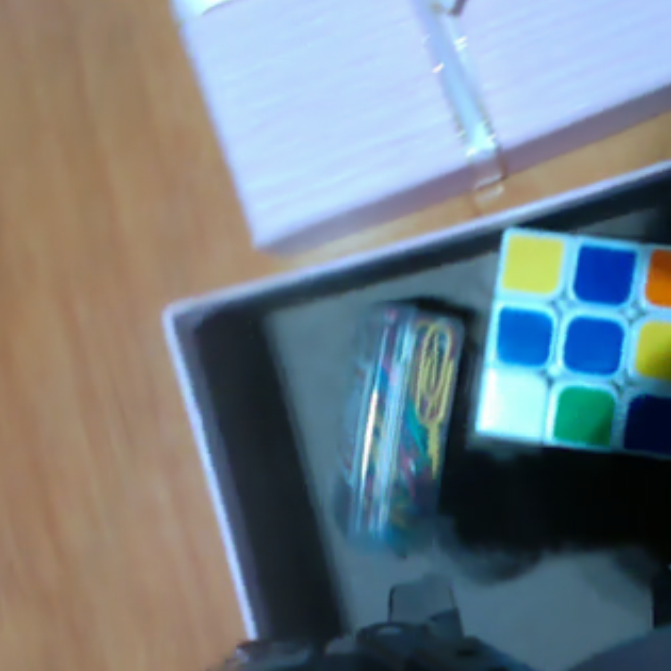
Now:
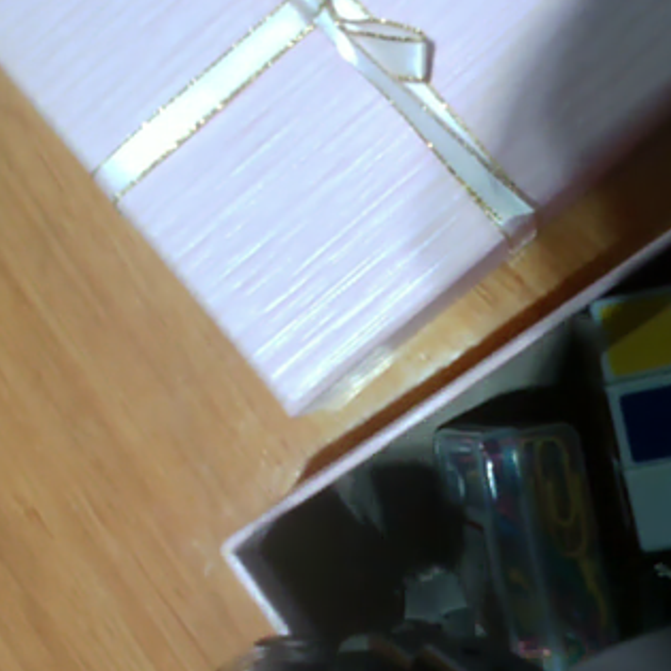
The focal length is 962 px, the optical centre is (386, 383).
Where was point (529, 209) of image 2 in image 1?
[492, 146]
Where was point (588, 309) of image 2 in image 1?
[503, 232]
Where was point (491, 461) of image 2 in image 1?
[389, 327]
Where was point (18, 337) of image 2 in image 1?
[65, 113]
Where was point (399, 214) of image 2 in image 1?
[394, 115]
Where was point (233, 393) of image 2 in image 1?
[220, 219]
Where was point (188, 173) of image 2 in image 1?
[242, 24]
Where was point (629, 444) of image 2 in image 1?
[496, 346]
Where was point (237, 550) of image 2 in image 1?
[174, 318]
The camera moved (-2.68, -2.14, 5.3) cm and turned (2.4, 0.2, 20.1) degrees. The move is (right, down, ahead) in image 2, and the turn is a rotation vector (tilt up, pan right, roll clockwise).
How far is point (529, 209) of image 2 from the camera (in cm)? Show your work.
Match in image 1: (492, 146)
Lens distortion: small
Corrected for the turn = (492, 146) rotated by (-2.4, -0.2, -20.1) degrees = (408, 166)
Shift in x = 408 - 529 = -121 px
Pixels from centre = 408 - 386 = 22 px
Depth = (focal length * move right - pixels from centre * move ahead) / shift = (962 * (-2.68) - 22 * 5.3) / (-121) = (-2578.16 - 116.6) / (-121) = -2694.76 / (-121) = 22.3 cm
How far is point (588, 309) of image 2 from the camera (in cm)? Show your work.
Match in image 1: (503, 232)
Lens distortion: small
Corrected for the turn = (503, 232) rotated by (-2.4, -0.2, -20.1) degrees = (447, 242)
Shift in x = 447 - 588 = -141 px
Pixels from centre = 447 - 386 = 61 px
Depth = (focal length * move right - pixels from centre * move ahead) / shift = (962 * (-2.68) - 61 * 5.3) / (-141) = (-2578.16 - 323.3) / (-141) = -2901.46 / (-141) = 20.6 cm
